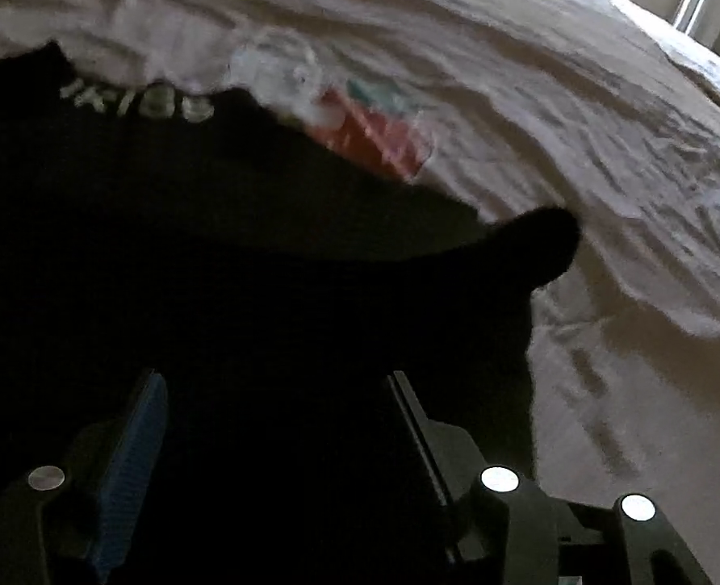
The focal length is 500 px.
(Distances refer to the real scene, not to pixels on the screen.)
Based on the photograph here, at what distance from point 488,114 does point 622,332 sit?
18.1 centimetres

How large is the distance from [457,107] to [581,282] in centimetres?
15.6

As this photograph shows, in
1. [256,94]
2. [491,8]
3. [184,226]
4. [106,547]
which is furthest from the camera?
[491,8]

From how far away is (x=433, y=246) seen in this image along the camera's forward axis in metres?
0.223

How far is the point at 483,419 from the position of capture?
15.8 centimetres

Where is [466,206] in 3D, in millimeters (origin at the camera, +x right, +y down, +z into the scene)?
(57, -44, 254)

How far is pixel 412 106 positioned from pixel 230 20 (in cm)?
17.3

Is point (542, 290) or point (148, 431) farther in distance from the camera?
point (542, 290)

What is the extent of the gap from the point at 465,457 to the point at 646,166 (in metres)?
0.390

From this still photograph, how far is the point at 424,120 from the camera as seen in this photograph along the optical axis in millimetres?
312

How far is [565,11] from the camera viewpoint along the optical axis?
2.353 ft

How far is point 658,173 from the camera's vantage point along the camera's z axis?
0.371 m

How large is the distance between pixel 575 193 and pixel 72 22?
388 millimetres

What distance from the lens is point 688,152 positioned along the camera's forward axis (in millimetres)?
424

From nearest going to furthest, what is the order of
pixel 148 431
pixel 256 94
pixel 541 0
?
pixel 148 431
pixel 256 94
pixel 541 0

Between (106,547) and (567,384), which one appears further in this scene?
(567,384)

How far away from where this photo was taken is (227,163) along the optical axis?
225 mm

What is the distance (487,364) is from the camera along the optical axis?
6.79 inches

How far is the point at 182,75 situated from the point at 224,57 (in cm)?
4.2

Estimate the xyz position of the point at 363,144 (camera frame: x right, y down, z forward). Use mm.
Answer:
(3, -85, 277)

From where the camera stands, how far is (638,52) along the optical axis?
71.4 centimetres

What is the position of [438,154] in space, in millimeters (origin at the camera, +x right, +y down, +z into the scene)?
(50, -83, 292)

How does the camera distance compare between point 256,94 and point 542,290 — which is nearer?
point 542,290
